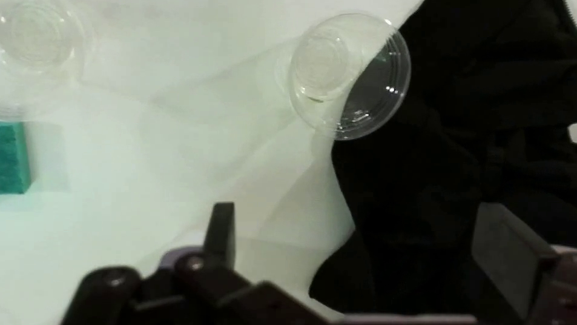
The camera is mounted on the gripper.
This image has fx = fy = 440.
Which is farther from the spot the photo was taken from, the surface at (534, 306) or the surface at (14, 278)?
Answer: surface at (14, 278)
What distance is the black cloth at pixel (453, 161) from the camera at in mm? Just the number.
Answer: 409
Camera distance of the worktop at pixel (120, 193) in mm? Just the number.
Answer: 407
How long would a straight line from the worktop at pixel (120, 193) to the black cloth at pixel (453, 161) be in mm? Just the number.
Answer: 307
